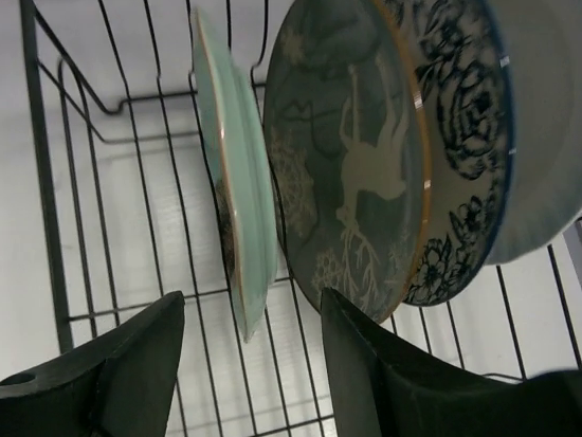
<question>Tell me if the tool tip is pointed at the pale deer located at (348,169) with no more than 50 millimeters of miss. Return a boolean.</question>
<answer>false</answer>
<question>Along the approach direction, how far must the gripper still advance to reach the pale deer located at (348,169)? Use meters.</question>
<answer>Roughly 0.121 meters ahead of the tips.</answer>
